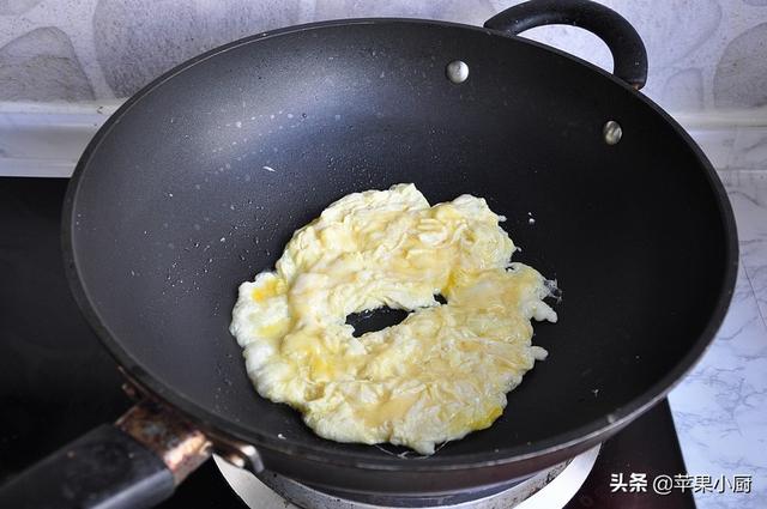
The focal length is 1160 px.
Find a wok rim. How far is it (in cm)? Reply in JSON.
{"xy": [363, 459], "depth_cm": 50.7}
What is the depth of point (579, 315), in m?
0.679
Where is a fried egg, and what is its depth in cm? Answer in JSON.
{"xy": [412, 352], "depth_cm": 65.7}
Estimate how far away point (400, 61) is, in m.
0.725
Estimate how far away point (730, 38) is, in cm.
74.1
